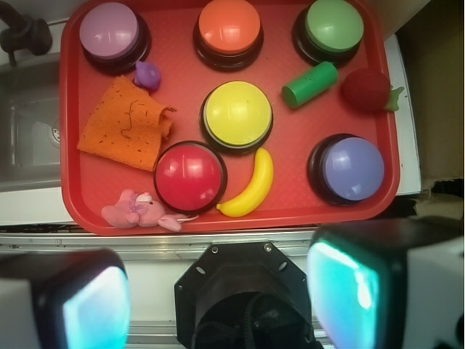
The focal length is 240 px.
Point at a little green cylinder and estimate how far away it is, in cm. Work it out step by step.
Location: (310, 85)
Opposite edges: (285, 100), (336, 68)
Span in the image = √((336 - 285)² + (100 - 68)²) = 60 px
Physical span ≈ 7.0 cm
Depth = focal length · physical span / span in the image = 240 · 7.0 / 60 = 28.0 cm
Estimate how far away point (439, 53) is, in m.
0.27
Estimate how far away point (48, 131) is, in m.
0.29
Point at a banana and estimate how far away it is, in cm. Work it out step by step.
Location: (248, 187)
Opposite edges: (229, 217), (272, 159)
Span in the image = √((272 - 229)² + (217 - 159)²) = 72 px
Physical span ≈ 8.4 cm
Depth = focal length · physical span / span in the image = 240 · 8.4 / 72 = 28.0 cm
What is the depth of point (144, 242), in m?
0.28
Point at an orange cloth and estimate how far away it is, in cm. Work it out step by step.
Location: (125, 126)
Opposite edges: (113, 160), (143, 90)
Span in the image = √((143 - 113)² + (160 - 90)²) = 76 px
Physical span ≈ 8.9 cm
Depth = focal length · physical span / span in the image = 240 · 8.9 / 76 = 28.1 cm
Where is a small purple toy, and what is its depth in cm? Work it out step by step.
Location: (147, 75)
Opposite edges: (146, 89), (149, 63)
Span in the image = √((149 - 146)² + (89 - 63)²) = 26 px
Physical span ≈ 3.1 cm
Depth = focal length · physical span / span in the image = 240 · 3.1 / 26 = 28.6 cm
